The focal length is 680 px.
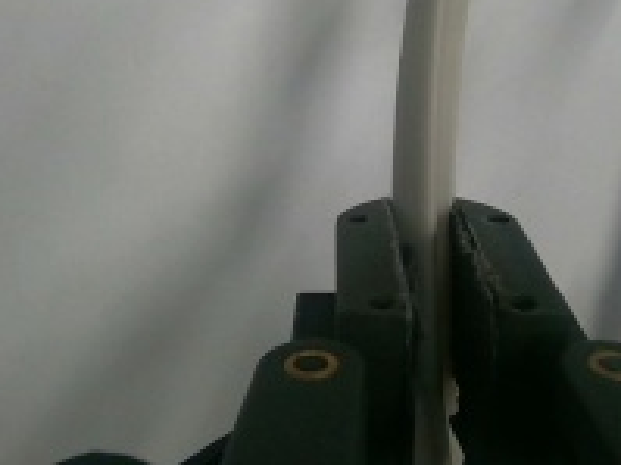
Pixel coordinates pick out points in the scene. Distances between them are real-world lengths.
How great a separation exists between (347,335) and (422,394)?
0.061 ft

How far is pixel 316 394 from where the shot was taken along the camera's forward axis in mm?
66

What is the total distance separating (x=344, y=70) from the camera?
14.0 cm

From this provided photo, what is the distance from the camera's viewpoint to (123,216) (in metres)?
0.129

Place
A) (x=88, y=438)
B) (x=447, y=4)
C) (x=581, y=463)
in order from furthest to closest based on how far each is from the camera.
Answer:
(x=88, y=438)
(x=447, y=4)
(x=581, y=463)

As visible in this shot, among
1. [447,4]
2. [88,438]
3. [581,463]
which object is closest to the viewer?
[581,463]

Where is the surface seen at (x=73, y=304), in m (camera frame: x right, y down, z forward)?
(-0.042, 0.013, 0.126)

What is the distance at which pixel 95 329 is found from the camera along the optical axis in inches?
4.96

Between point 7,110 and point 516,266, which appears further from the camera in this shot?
point 7,110

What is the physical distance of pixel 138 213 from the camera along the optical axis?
13.0cm

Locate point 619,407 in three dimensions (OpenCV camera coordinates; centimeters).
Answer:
(2.9, 1.6, 6.2)

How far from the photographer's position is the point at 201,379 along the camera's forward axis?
130 millimetres

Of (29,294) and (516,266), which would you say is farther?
(29,294)

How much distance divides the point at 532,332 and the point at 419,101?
0.122 ft

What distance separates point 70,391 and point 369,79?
8.3 cm

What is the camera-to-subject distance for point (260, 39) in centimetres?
13.8

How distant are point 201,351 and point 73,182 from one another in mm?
39

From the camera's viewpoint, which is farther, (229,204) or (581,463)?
(229,204)

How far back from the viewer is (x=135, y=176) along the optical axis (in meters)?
0.130

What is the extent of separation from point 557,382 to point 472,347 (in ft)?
0.048

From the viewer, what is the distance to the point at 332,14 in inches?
5.56

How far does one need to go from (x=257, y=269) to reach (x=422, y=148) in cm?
5.0

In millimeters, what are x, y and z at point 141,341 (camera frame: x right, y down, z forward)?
(-31, 20, 128)
